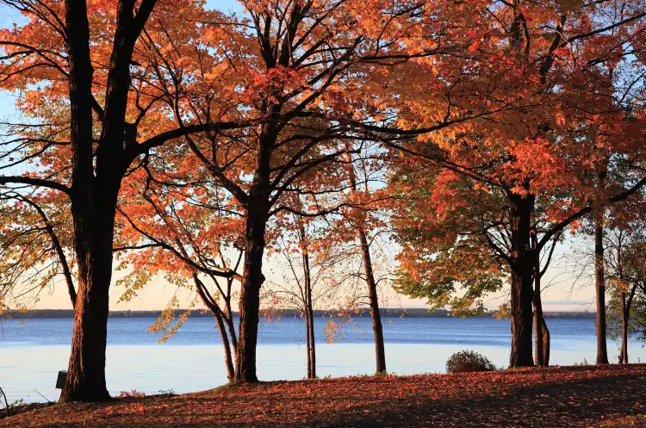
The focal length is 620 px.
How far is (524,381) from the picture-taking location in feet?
43.3

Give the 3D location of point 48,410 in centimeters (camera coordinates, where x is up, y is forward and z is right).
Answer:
(-334, 1062, -467)

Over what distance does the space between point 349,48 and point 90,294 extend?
703 cm

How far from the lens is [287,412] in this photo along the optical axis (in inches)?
378

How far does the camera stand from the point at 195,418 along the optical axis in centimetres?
920

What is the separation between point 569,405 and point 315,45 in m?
9.14

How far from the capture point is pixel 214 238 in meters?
19.1

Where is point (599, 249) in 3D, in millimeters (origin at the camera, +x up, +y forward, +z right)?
(-1473, 26031, 11549)

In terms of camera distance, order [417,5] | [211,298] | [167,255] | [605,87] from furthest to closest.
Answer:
[211,298]
[167,255]
[605,87]
[417,5]

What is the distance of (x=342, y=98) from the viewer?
1255cm

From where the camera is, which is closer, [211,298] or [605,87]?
[605,87]

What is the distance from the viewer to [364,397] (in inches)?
434

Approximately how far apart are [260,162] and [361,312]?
38.6 ft

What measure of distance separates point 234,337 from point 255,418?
13334 mm

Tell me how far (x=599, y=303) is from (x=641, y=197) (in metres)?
9.46

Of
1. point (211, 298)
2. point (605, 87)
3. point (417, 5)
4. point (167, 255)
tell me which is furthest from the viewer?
point (211, 298)

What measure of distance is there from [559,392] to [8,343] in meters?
79.8

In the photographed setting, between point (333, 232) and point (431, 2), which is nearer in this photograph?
point (431, 2)

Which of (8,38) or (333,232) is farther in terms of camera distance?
(333,232)

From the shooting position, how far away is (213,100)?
14.1 metres

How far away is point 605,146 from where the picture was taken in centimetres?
1595

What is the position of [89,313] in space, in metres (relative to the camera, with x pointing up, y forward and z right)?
(-1.80, 11.23, -4.21)

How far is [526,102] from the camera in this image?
1280 cm
